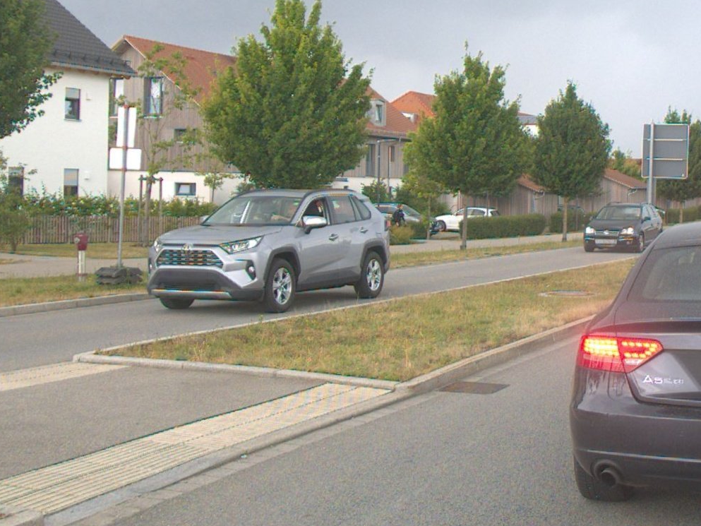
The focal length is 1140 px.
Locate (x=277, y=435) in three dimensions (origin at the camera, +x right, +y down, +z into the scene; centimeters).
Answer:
(-46, 105, 746)

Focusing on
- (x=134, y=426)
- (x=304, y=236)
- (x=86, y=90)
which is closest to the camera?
(x=134, y=426)

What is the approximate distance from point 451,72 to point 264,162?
1278 cm

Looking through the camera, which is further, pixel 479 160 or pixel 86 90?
pixel 86 90

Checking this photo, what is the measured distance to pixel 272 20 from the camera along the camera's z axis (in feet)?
101

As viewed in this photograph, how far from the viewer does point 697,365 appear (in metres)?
4.75

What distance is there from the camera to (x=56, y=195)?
43.7 metres

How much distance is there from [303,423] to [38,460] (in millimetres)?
1851

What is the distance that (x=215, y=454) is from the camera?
706 centimetres

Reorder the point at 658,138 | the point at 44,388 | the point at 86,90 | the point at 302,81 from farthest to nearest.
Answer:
the point at 658,138
the point at 86,90
the point at 302,81
the point at 44,388

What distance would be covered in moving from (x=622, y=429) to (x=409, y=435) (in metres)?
2.89

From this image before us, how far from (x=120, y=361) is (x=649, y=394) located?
21.9 feet

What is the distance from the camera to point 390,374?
954 centimetres

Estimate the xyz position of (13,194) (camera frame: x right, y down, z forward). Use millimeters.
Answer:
(-9663, -1928, 34313)

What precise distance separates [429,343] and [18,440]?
16.4ft

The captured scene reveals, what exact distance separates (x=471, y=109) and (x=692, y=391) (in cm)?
3595

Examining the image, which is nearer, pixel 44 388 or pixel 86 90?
pixel 44 388

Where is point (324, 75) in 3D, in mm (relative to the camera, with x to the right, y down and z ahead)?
(-671, -4631, 29676)

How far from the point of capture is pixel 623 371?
4932mm

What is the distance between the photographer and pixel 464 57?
41317 millimetres

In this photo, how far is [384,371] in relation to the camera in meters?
9.76

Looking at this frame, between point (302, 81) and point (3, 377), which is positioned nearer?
point (3, 377)

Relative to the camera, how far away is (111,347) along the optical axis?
12.4 m
